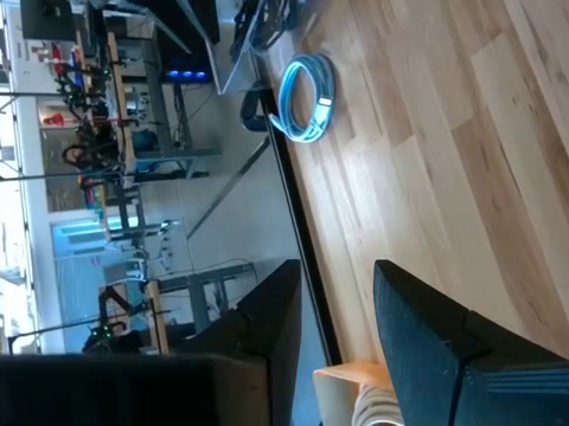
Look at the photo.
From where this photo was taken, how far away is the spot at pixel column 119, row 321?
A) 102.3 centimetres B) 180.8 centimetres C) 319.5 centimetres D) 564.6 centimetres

C)

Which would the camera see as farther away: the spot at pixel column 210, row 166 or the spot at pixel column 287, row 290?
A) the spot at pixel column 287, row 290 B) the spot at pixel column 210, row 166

B)

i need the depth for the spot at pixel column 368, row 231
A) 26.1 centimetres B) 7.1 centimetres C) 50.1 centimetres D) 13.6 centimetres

C)

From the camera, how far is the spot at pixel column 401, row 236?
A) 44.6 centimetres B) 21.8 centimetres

A)

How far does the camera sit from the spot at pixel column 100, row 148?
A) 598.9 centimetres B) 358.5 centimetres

B)

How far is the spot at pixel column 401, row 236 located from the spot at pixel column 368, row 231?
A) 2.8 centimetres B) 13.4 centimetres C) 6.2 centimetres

C)

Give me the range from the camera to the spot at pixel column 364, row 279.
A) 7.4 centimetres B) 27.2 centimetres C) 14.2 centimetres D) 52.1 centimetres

D)

